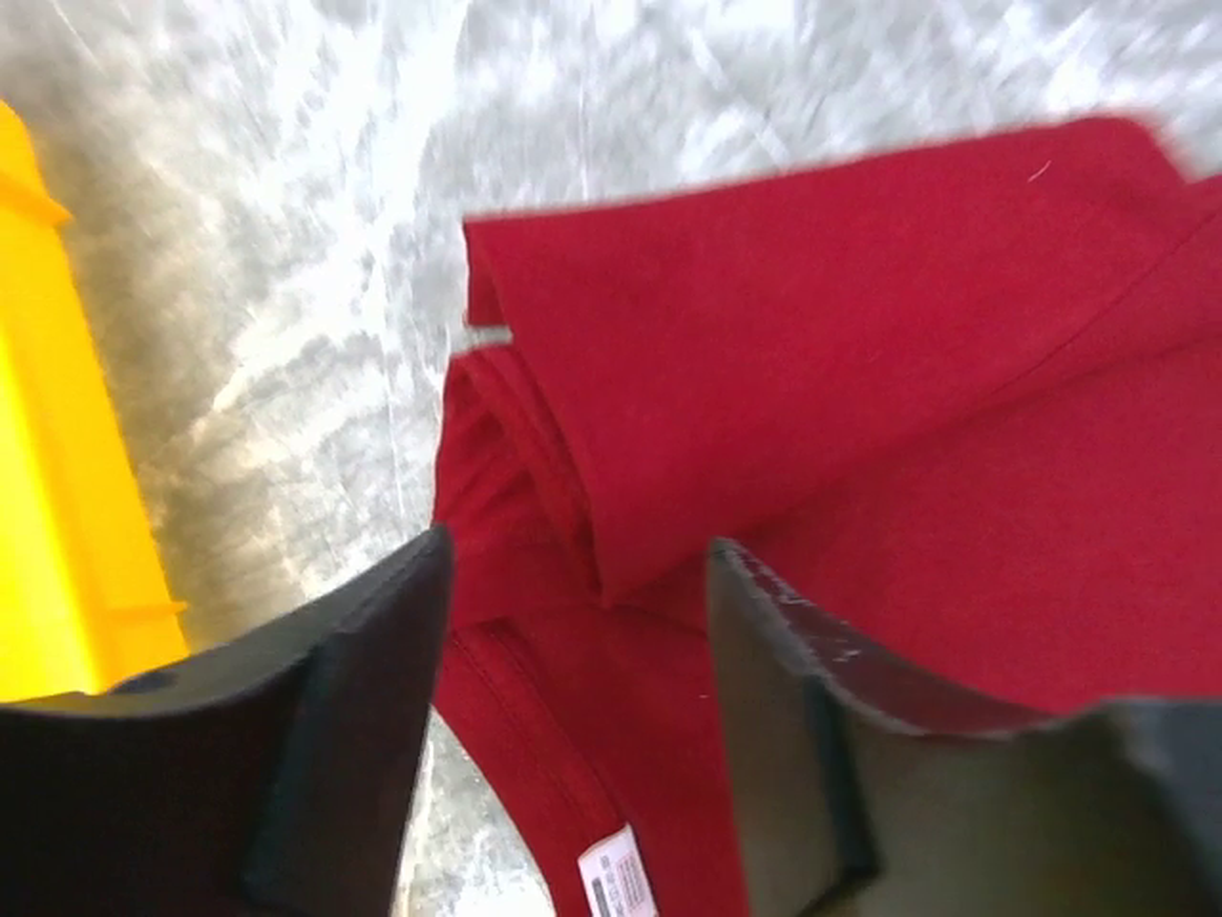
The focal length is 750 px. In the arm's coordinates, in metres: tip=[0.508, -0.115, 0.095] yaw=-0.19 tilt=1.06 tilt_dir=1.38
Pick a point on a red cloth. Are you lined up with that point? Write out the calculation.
Red cloth: pixel (923, 373)
Spot straight below the gripper: (588, 565)
Offset right in the picture ~ 0.097 m
Offset up in the picture ~ 0.057 m
Picture right, in the arm's axes = (cos(yaw), sin(yaw)) = (cos(-0.19), sin(-0.19)) = (0.982, -0.189)
Picture up, in the arm's axes = (-sin(yaw), cos(yaw)) = (0.189, 0.982)
Move = offset right * picture right + offset up * picture up = 0.097 * (0.982, -0.189) + 0.057 * (0.189, 0.982) = (0.106, 0.038) m
Target = tip + move = (0.508, -0.115) + (0.106, 0.038) = (0.614, -0.077) m
Distance to move = sqrt(0.106**2 + 0.038**2) = 0.113 m
Lined up (within 0.02 m)? 0.113 >= 0.02, so no
